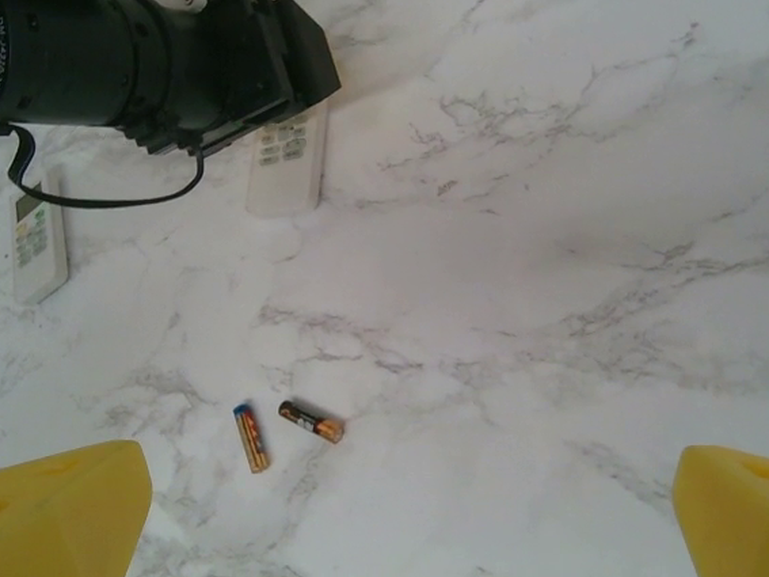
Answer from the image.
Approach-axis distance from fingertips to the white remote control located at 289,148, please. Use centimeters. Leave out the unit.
29.4
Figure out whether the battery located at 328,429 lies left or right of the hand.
left
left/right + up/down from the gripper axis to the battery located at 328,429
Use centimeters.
4.7 left / 13.7 down
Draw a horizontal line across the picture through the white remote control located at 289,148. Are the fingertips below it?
yes
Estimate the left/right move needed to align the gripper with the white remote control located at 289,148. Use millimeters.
85 left
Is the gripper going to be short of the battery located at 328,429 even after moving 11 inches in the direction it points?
no
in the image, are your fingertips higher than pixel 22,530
yes
